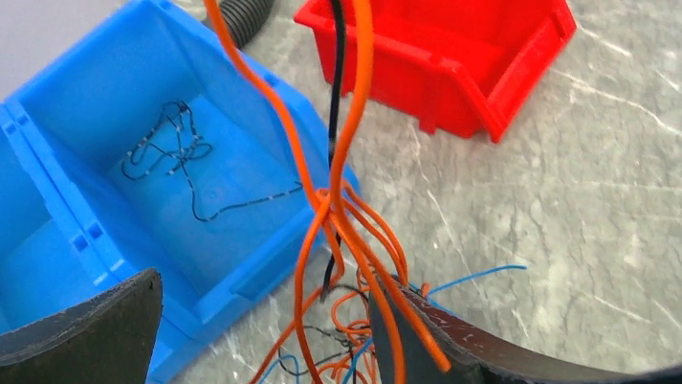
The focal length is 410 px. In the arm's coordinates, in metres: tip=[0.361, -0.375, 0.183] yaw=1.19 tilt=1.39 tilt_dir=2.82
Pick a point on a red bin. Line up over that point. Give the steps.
Red bin: at (467, 52)
Spot straight below the gripper: (337, 364)
Gap right in the picture ≈ 0.132 m
Gap up in the picture ≈ 0.261 m
Picture right, in the arm's axes = (cos(yaw), sin(yaw)) = (cos(1.19), sin(1.19)) = (0.372, 0.928)
Picture up, in the arm's axes = (-sin(yaw), cos(yaw)) = (-0.928, 0.372)
Move = gap right × picture right + gap up × picture up = 0.132 × (0.372, 0.928) + 0.261 × (-0.928, 0.372) = (-0.193, 0.220) m
Target = tip + move = (0.361, -0.375) + (-0.193, 0.220) = (0.168, -0.155) m
Length of the move = √((-0.193)² + 0.220²) = 0.293 m
Lined up before moving (within 0.02 m)? 0.293 ≥ 0.02, so no
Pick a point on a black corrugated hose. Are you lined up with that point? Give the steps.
Black corrugated hose: at (245, 19)
Spot straight below the gripper: (337, 364)
Gap right in the picture ≈ -0.070 m
Gap up in the picture ≈ 0.335 m
Picture right, in the arm's axes = (cos(yaw), sin(yaw)) = (cos(1.19), sin(1.19)) = (0.372, 0.928)
Picture up, in the arm's axes = (-sin(yaw), cos(yaw)) = (-0.928, 0.372)
Move = gap right × picture right + gap up × picture up = -0.070 × (0.372, 0.928) + 0.335 × (-0.928, 0.372) = (-0.337, 0.060) m
Target = tip + move = (0.361, -0.375) + (-0.337, 0.060) = (0.024, -0.315) m
Length of the move = √((-0.337)² + 0.060²) = 0.342 m
Lined up (within 0.02 m)? 0.342 ≥ 0.02, so no
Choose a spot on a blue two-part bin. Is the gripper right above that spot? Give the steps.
Blue two-part bin: at (36, 214)
Spot straight below the gripper: (337, 364)
Gap right in the picture ≈ -0.279 m
Gap up in the picture ≈ 0.143 m
Picture right, in the arm's axes = (cos(yaw), sin(yaw)) = (cos(1.19), sin(1.19)) = (0.372, 0.928)
Picture up, in the arm's axes = (-sin(yaw), cos(yaw)) = (-0.928, 0.372)
Move = gap right × picture right + gap up × picture up = -0.279 × (0.372, 0.928) + 0.143 × (-0.928, 0.372) = (-0.236, -0.206) m
Target = tip + move = (0.361, -0.375) + (-0.236, -0.206) = (0.125, -0.581) m
Length of the move = √((-0.236)² + (-0.206)²) = 0.313 m
Lined up (within 0.02 m)? 0.313 ≥ 0.02, so no
